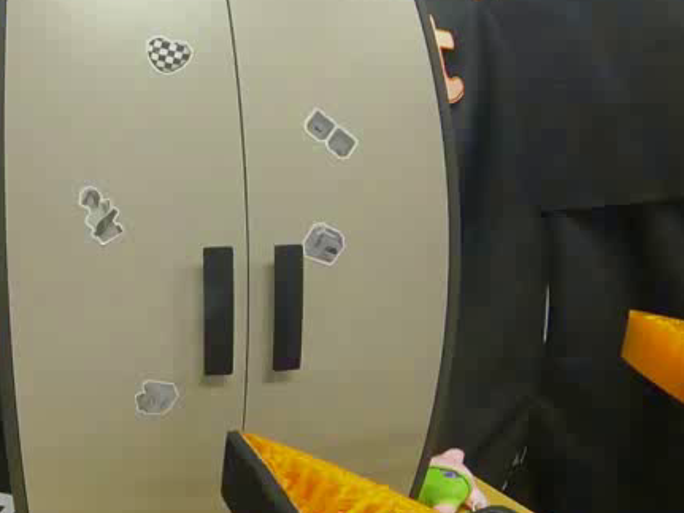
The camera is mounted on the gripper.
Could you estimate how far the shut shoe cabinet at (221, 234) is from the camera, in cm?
50.8 cm.
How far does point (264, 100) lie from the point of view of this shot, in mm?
523 mm.
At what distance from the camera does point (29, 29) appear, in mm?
405 mm.
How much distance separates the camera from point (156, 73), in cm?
47.0 cm.
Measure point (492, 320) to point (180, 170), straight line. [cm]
94.8 cm.
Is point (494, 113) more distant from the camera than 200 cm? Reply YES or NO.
NO.
